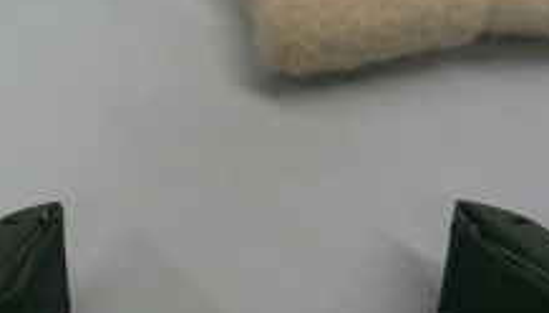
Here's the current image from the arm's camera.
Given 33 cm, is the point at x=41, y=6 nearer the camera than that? yes
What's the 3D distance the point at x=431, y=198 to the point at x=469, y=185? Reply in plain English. The direct distance between the point at x=431, y=198 and the point at x=469, y=185 works out to 0.9 cm.
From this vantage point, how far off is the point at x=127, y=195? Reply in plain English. Along the camera's viewing axis, the point at x=127, y=195 is 11.6 cm out.
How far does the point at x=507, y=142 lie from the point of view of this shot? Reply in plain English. The z-distance from the camera to the point at x=507, y=142 is 13.3 cm.
